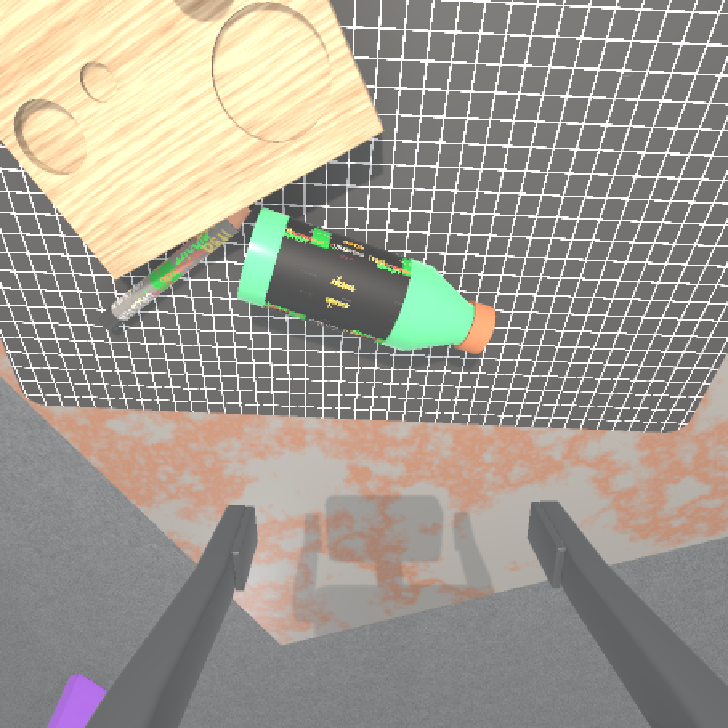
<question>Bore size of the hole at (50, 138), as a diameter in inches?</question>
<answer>1.3 in.</answer>
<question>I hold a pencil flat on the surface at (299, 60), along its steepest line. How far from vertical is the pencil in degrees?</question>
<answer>90°.</answer>
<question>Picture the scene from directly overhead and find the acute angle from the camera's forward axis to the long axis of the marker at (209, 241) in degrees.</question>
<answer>56°.</answer>
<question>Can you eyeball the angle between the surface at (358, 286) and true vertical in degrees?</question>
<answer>63°.</answer>
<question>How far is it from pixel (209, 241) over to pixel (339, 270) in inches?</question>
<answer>3.3 in.</answer>
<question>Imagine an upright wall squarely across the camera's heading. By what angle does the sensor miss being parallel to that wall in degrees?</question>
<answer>57°.</answer>
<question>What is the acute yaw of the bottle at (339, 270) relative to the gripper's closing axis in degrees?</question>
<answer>21°.</answer>
